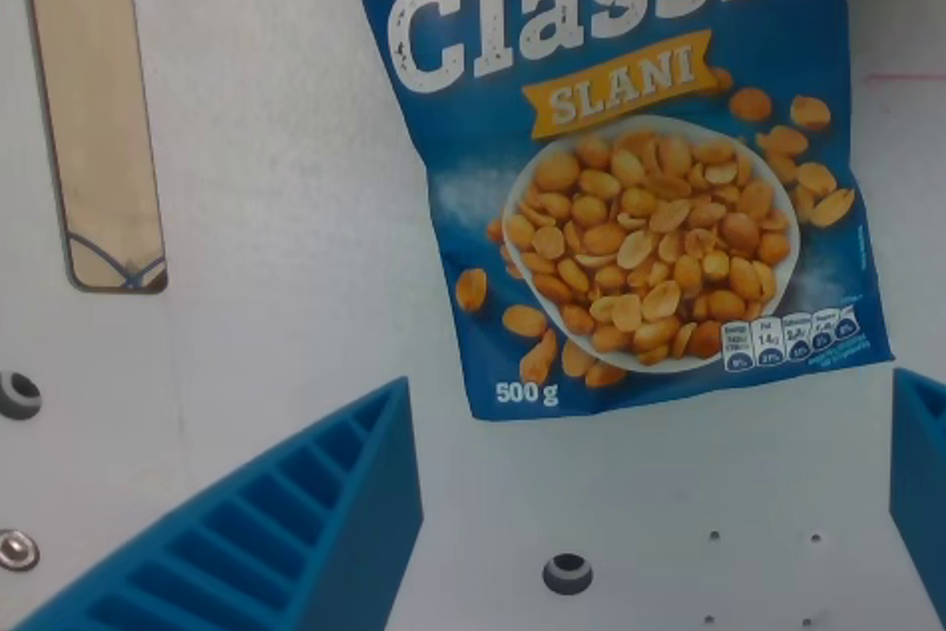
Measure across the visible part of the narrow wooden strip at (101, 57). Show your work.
True size ≈ 3.6 cm
Endpoints: (40, 65), (140, 53)
Size in the image = √((140 − 40)² + (65 − 53)²) = 101 px
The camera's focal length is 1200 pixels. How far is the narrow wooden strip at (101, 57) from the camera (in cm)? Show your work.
Depth = focal length × true size / size in the image = 1200 × 3.6 / 101 = 42.8 cm
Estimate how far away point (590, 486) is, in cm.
50.3
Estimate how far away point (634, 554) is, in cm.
51.8
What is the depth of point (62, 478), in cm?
49.8
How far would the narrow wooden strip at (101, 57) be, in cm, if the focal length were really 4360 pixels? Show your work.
Depth = focal length × true size / size in the image = 4360 × 3.6 / 101 = 155.4 cm
